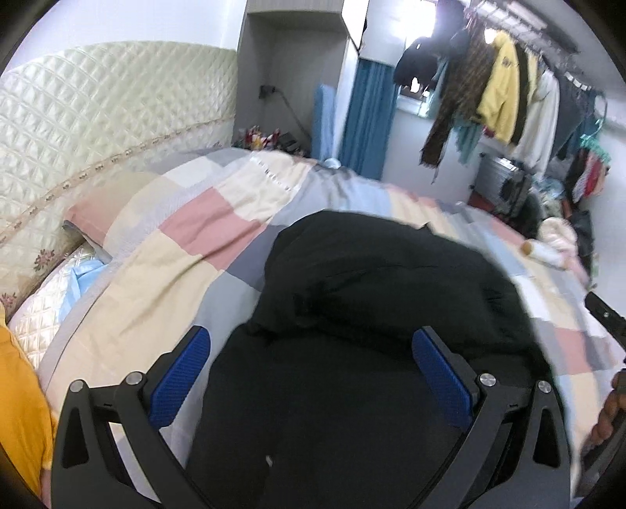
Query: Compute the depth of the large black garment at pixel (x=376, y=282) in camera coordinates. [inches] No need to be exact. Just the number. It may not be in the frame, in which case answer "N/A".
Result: 10
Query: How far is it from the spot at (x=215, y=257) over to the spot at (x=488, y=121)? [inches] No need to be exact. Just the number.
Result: 55
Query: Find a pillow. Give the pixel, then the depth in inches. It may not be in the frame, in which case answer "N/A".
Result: (x=106, y=204), 15 inches
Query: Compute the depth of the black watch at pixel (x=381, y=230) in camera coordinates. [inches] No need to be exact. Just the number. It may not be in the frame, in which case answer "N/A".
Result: N/A
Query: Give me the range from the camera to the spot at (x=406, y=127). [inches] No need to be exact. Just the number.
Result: 70
